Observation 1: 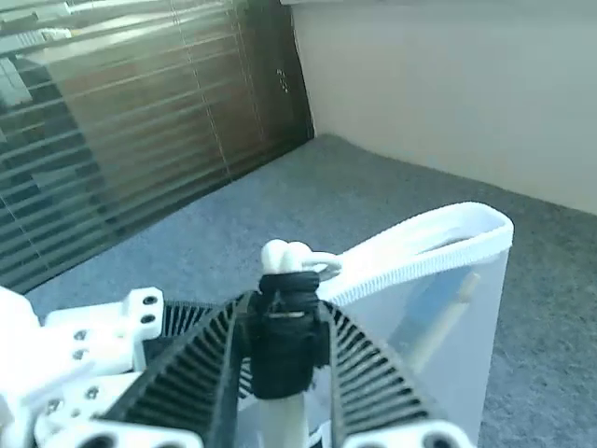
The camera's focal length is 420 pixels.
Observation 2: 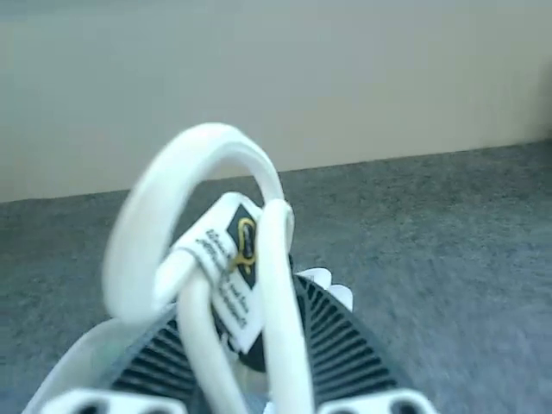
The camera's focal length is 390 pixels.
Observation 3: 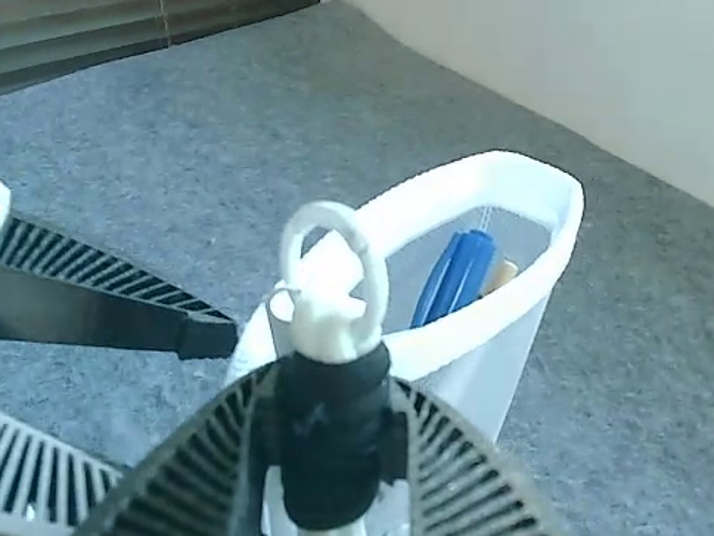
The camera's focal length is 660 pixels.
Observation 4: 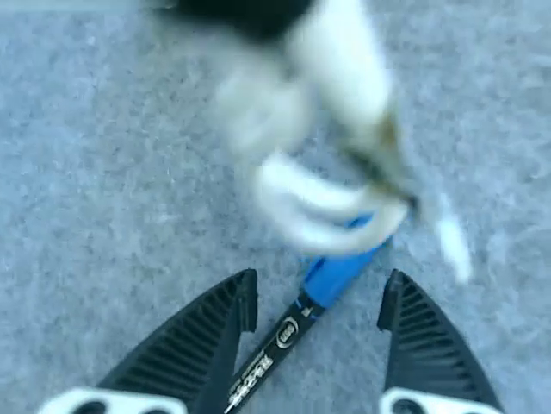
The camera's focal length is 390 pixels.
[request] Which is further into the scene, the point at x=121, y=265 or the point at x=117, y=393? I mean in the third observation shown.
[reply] point at x=117, y=393
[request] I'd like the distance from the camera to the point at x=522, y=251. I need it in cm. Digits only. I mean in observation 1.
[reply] 53.7
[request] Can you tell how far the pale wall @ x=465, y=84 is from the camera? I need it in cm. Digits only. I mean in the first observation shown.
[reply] 63.8
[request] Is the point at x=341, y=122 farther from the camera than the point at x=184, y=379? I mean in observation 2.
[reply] Yes
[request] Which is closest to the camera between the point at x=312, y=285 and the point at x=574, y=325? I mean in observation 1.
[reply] point at x=312, y=285
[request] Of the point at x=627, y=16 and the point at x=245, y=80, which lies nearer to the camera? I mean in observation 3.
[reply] point at x=627, y=16
